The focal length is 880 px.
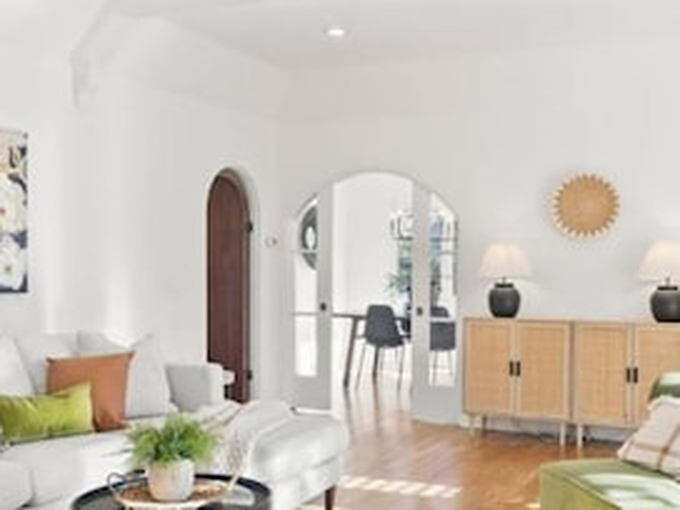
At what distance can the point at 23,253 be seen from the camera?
4.94 meters

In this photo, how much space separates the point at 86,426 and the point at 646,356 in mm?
3667

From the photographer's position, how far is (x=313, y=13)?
5580mm

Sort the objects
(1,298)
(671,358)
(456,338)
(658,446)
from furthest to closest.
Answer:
(456,338)
(671,358)
(1,298)
(658,446)

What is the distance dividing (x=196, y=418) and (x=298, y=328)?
4612 mm

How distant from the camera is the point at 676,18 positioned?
552 cm

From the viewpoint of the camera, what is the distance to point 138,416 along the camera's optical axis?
445cm

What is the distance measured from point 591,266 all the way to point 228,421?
3541 millimetres

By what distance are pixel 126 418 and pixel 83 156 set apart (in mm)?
1843

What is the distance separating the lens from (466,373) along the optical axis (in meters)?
6.42

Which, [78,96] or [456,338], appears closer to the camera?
[78,96]

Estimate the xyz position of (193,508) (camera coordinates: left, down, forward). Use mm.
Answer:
(461, 806, 2793)

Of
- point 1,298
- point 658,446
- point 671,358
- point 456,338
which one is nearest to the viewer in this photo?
point 658,446

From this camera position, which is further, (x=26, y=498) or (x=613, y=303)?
(x=613, y=303)

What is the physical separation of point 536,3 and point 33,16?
9.39ft

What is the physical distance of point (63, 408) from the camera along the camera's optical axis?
3.92 metres

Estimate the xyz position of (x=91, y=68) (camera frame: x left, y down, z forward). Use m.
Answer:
(1.47, -1.10, 5.34)

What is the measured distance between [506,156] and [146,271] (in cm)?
277

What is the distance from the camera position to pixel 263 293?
727 centimetres

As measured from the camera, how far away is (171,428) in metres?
2.82

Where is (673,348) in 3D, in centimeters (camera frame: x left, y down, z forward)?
(-221, 62, 572)

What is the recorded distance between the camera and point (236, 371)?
729 centimetres
